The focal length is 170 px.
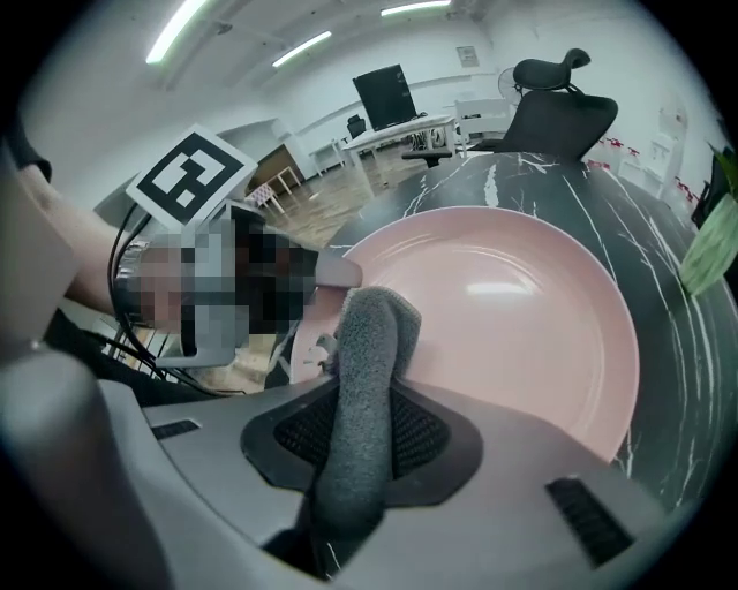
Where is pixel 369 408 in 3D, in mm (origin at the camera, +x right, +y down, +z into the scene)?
(0, 62, 82)

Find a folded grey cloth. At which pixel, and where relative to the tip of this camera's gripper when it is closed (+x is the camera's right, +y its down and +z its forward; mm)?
[367,403], offset (6, 6, -24)

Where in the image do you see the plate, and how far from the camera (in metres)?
(519, 310), 0.112 metres

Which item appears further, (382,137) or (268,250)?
(382,137)

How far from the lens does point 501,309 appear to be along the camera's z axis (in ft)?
0.394

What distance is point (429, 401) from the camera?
69 millimetres

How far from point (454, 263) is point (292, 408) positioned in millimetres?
171

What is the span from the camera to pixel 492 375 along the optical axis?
9.8cm

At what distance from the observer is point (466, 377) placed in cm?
10.4

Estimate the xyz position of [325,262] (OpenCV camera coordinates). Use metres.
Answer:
(-0.034, -0.023, 0.131)

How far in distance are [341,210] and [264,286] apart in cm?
248.0

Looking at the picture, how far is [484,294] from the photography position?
5.20 inches

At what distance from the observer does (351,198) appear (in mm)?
2433

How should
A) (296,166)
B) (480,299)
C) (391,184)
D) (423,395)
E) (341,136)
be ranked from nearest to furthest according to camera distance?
(423,395), (480,299), (391,184), (341,136), (296,166)

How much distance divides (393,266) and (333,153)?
223.61 inches

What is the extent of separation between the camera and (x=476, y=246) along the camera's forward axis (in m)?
0.157

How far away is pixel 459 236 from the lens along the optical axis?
167 millimetres

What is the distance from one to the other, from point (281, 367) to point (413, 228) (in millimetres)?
199

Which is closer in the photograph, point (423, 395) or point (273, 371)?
point (423, 395)
